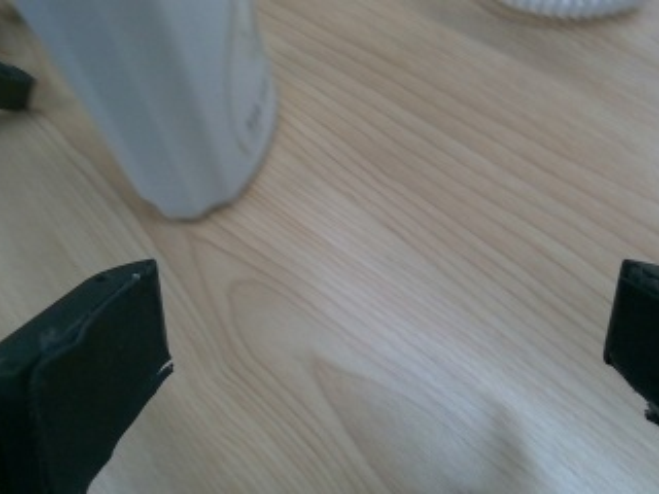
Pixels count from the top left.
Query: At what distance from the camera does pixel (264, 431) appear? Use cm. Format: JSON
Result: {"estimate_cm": 13.7}
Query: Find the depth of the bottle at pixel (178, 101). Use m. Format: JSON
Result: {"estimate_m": 0.142}
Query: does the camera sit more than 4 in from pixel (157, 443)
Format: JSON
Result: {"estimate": true}
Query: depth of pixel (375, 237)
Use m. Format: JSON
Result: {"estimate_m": 0.170}
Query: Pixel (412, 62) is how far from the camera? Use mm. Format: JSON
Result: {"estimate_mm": 224}
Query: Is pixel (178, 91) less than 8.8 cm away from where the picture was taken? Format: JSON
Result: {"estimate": false}
